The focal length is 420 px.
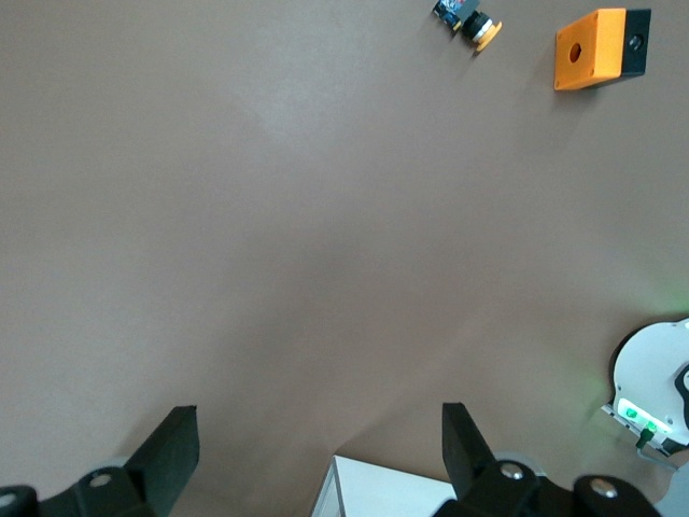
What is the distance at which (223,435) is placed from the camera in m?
0.577

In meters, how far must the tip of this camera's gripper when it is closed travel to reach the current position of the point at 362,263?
0.396

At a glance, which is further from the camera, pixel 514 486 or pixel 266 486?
pixel 266 486

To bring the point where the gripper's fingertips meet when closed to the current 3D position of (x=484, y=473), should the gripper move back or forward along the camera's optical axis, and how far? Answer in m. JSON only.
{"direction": "back", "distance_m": 0.056}

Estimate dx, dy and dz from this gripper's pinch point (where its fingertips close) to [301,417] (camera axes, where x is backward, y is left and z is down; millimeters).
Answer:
(-424, 53, 162)

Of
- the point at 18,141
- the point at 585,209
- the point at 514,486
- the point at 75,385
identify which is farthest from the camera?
the point at 585,209

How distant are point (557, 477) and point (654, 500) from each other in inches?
7.73

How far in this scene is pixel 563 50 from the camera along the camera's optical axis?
518 mm

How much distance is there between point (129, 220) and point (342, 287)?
0.911ft

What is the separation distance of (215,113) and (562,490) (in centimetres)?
50.0

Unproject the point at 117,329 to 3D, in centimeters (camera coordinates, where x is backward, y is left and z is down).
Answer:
(-52.8, 29.2, 8.8)

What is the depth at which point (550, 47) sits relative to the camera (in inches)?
20.92

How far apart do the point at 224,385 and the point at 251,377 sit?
0.123ft

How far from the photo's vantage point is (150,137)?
48.9 cm

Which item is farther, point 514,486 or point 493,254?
point 493,254

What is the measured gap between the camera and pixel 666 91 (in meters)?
0.565

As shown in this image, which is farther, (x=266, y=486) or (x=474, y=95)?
(x=266, y=486)

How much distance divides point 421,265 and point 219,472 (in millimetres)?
408

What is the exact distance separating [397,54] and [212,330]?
0.420m

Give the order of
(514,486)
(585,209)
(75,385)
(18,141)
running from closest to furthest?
(514,486) → (18,141) → (75,385) → (585,209)

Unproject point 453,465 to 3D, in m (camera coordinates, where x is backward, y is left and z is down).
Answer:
(-0.135, -0.035, 0.067)

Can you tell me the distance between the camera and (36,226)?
0.491 metres

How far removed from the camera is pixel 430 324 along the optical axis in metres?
0.586

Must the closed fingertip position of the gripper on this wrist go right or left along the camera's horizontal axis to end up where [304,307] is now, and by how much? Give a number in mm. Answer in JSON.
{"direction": "left", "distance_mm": 46}

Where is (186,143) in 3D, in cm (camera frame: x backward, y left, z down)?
(-49.6, 19.1, -13.9)

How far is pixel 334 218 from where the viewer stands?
53.8 centimetres

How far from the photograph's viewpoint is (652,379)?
57.8 centimetres
